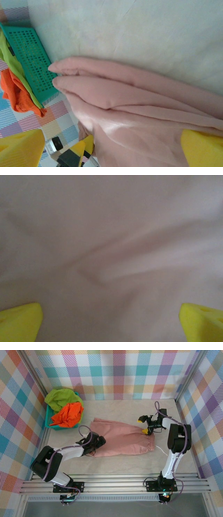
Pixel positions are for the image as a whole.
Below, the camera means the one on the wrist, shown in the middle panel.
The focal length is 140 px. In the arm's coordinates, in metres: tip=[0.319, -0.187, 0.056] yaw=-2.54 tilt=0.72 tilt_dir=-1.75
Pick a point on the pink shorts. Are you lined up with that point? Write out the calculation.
Pink shorts: pixel (111, 244)
Spot straight below the gripper: (91, 300)
Gap right in the picture ~ 0.020 m
Gap up in the picture ~ 0.050 m
Picture right, in the arm's axes = (cos(yaw), sin(yaw)) = (cos(-2.54), sin(-2.54)) = (-0.824, -0.566)
Picture up, in the arm's axes = (-sin(yaw), cos(yaw)) = (0.566, -0.824)
Move = gap right * picture right + gap up * picture up = 0.020 * (-0.824, -0.566) + 0.050 * (0.566, -0.824) = (0.012, -0.053) m
Goal = tip + move = (0.319, -0.187) + (0.012, -0.053) = (0.331, -0.240) m
Distance to move = sqrt(0.012**2 + (-0.053)**2) = 0.054 m
Lined up (within 0.02 m)? 0.054 >= 0.02, so no
